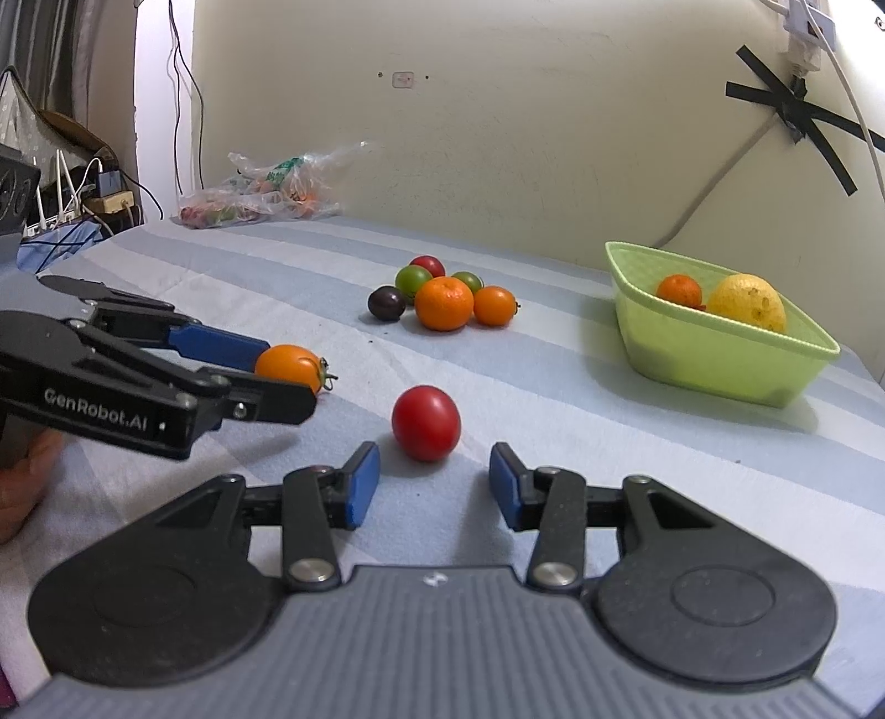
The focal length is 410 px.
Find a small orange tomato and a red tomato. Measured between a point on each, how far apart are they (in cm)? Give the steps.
Small orange tomato: at (494, 306), depth ≈ 27.9 cm
Red tomato: at (426, 423), depth ≈ 16.0 cm
Offset in the image plane ≈ 7.5 cm
Depth offset = 27.9 - 16.0 = 11.9 cm
Distance = √(offset in the image plane² + depth offset²) = √(7.5² + 11.9²) = 14.1 cm
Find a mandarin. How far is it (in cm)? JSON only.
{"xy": [444, 303], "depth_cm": 26.5}
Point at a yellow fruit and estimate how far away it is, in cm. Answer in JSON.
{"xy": [747, 302], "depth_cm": 22.1}
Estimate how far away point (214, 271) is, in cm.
37.8
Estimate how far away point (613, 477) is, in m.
0.165
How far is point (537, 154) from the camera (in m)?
0.455
